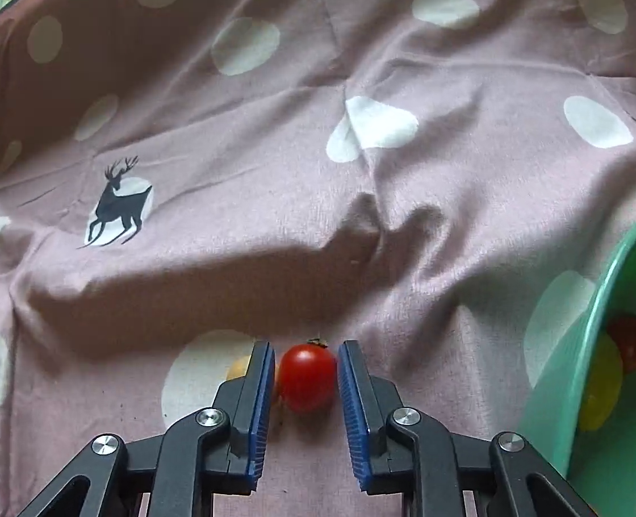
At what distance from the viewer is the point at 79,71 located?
0.318 metres

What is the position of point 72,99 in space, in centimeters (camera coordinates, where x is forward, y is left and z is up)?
(33.1, 31.0, 20.4)

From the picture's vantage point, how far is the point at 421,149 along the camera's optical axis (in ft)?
0.614

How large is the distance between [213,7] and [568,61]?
36.2cm

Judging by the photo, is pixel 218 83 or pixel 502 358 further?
pixel 218 83

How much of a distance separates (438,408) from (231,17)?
360 millimetres

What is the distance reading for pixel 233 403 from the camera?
86 millimetres

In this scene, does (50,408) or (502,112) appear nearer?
(50,408)

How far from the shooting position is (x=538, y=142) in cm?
19.6

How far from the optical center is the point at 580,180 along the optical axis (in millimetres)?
163

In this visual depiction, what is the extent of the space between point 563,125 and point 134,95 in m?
0.402

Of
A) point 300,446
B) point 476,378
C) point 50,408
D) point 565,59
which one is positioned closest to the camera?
point 476,378

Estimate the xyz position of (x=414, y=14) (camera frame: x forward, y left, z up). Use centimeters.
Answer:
(26.0, -9.2, 22.7)

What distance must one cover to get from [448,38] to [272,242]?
0.248 metres

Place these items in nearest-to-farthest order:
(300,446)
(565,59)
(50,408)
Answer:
(300,446)
(50,408)
(565,59)

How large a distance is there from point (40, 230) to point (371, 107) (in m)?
0.273

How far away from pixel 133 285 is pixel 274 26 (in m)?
0.262

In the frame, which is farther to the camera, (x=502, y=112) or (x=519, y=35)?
(x=519, y=35)

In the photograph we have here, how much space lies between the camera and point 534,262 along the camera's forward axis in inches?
5.32

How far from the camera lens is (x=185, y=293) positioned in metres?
0.170

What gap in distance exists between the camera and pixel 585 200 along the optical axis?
15.1cm

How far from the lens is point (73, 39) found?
29.6 centimetres

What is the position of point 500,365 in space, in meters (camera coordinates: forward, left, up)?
(0.123, -0.074, -0.043)
